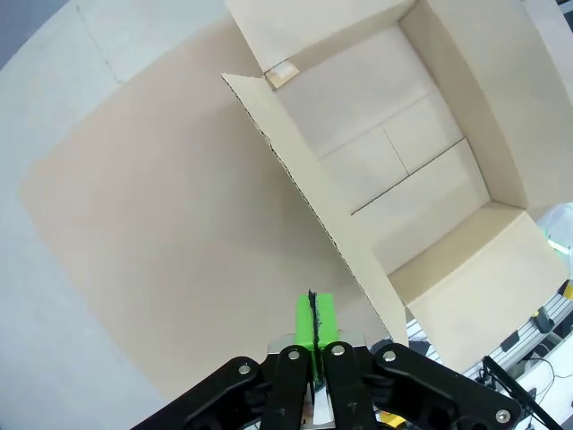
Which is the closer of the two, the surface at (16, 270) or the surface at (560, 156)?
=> the surface at (560, 156)
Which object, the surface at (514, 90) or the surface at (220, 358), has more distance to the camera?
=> the surface at (220, 358)
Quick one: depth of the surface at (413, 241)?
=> ~50.6 cm
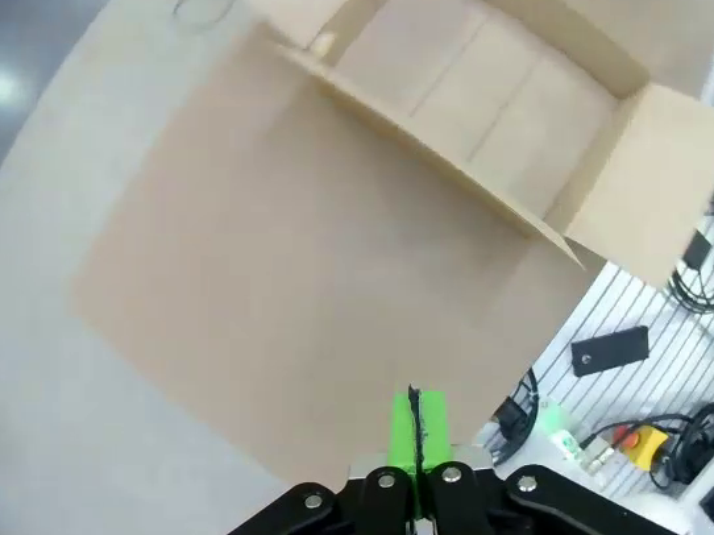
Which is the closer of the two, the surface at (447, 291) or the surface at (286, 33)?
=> the surface at (286, 33)
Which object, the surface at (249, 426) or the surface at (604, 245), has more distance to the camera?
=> the surface at (249, 426)
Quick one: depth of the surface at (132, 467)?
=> ~66.3 cm
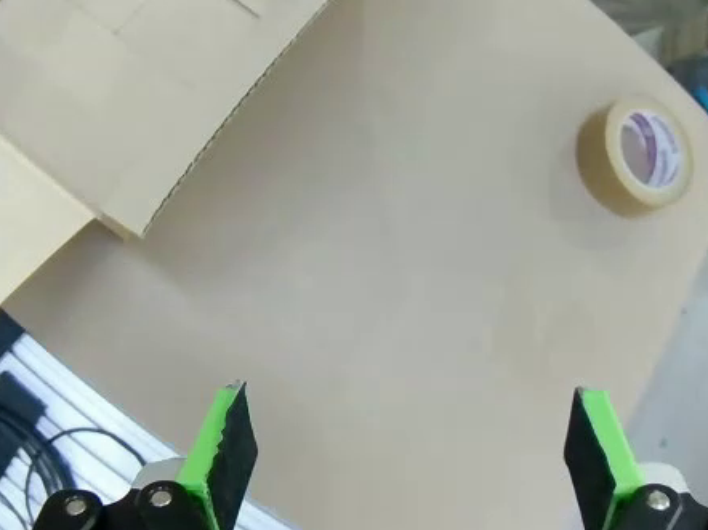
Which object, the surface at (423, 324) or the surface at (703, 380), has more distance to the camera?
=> the surface at (703, 380)
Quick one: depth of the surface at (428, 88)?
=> ~50.6 cm
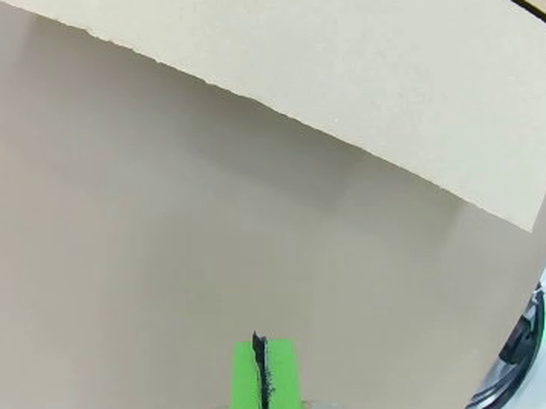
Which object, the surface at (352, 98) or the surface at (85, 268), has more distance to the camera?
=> the surface at (85, 268)
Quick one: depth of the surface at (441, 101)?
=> ~29.2 cm
